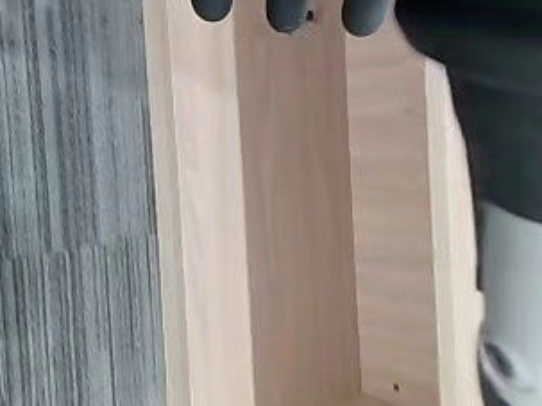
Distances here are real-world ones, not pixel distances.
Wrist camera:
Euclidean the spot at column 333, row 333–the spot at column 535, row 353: 85.5 cm
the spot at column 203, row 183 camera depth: 74.6 cm
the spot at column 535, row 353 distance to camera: 7.8 cm
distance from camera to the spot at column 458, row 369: 47.7 cm
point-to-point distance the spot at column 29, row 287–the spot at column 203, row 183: 24.6 cm
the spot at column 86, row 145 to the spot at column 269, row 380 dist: 42.0 cm
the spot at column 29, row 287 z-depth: 65.8 cm
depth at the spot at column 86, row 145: 69.3 cm
